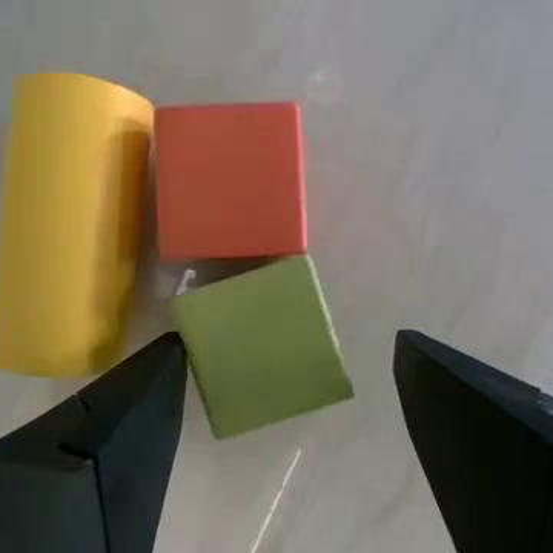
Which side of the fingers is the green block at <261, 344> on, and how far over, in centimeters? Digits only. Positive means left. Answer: +0.9
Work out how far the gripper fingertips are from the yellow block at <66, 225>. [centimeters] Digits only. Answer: 5.6
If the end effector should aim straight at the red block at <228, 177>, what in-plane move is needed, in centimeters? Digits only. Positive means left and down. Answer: +1.6, -3.9
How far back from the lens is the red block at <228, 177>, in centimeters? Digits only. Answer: 9.3
